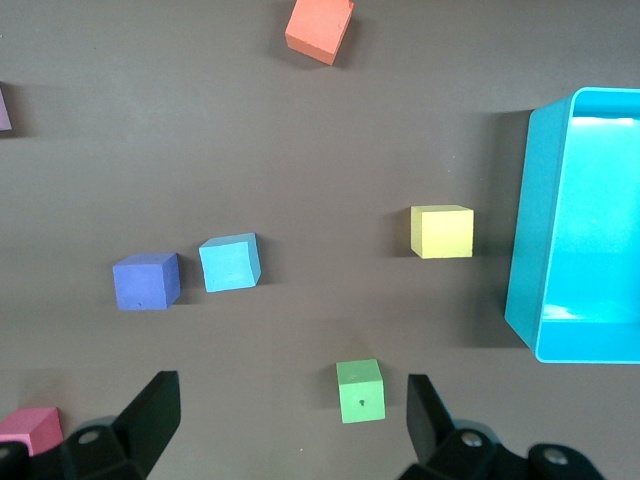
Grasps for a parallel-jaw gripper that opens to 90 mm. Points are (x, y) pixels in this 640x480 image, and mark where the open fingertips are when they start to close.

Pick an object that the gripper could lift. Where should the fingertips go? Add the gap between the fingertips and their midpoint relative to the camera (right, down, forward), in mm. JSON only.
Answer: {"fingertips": [[332, 393], [387, 386]], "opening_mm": 80, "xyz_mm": [53, 212, 552]}

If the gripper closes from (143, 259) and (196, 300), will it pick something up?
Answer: No

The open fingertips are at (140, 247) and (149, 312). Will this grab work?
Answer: Yes

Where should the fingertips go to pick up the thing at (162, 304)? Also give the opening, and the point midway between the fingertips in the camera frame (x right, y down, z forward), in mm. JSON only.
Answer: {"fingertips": [[145, 247], [150, 311]], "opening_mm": 89, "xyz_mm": [-231, 51, 512]}

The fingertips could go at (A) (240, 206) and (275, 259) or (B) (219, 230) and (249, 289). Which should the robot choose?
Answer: B

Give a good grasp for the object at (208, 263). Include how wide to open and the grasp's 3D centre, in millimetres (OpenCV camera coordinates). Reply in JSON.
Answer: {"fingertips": [[222, 230], [239, 291]], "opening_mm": 85, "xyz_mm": [-120, 26, 510]}

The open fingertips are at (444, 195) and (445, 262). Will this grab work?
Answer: Yes

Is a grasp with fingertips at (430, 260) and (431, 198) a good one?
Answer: Yes

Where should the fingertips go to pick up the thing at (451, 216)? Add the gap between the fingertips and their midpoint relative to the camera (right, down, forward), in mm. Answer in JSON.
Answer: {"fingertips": [[435, 261], [442, 197]], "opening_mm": 86, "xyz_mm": [152, -15, 503]}

